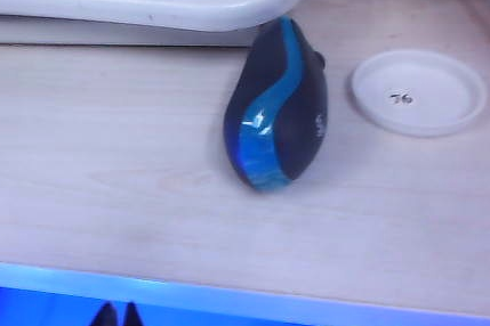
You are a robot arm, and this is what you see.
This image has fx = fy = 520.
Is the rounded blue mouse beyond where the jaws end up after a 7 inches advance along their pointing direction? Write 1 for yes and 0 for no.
0
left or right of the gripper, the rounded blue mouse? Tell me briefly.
I'd say right.
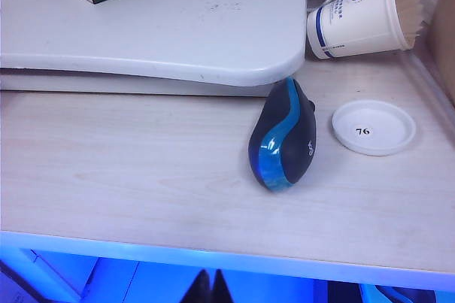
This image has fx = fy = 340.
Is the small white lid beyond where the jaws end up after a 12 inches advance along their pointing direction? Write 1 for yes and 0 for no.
0
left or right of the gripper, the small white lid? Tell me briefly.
I'd say right.
